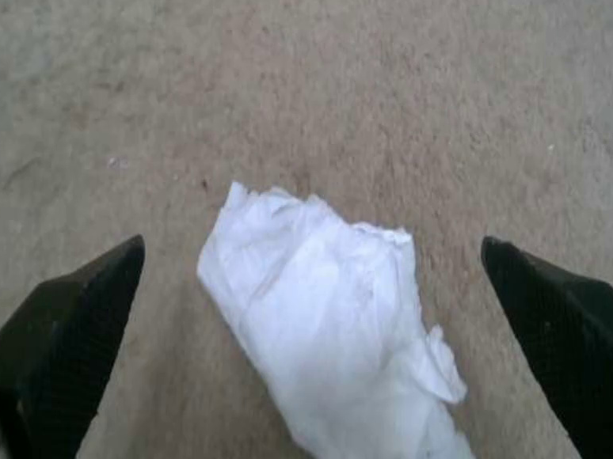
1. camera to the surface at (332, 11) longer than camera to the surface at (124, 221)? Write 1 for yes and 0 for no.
1
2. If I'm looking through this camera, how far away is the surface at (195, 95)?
184 millimetres
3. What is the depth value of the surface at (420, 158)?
203 millimetres
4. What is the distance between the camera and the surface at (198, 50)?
194 millimetres
